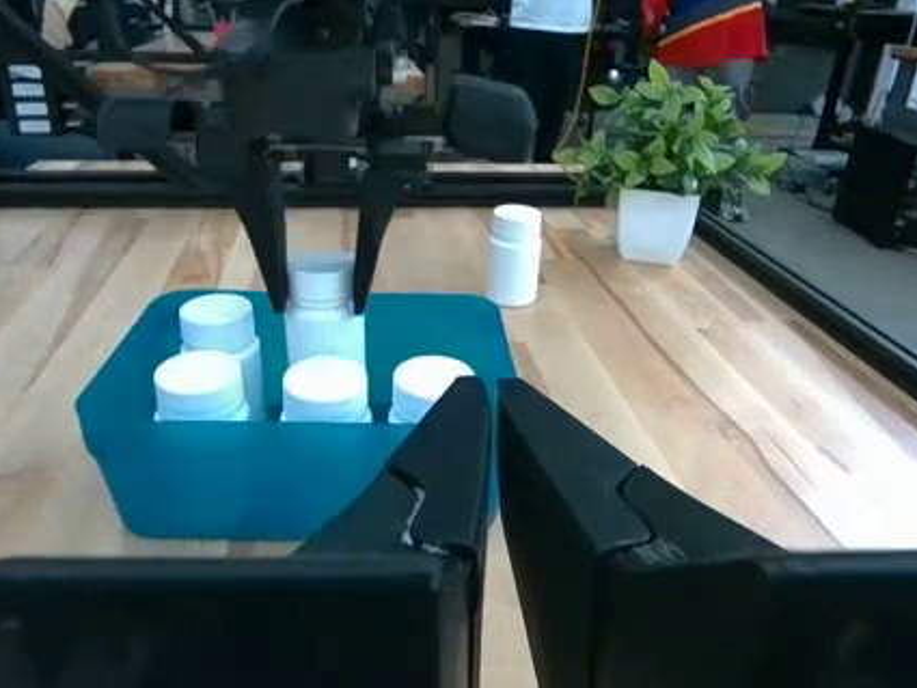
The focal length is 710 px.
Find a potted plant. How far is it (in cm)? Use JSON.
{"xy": [669, 149], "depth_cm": 57.7}
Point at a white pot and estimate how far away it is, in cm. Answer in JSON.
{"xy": [654, 214], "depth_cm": 60.2}
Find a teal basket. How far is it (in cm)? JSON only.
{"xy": [210, 479], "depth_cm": 28.4}
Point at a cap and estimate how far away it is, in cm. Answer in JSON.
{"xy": [426, 374], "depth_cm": 30.4}
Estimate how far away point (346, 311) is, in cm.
33.7
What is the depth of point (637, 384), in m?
0.442
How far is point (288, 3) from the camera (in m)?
0.277
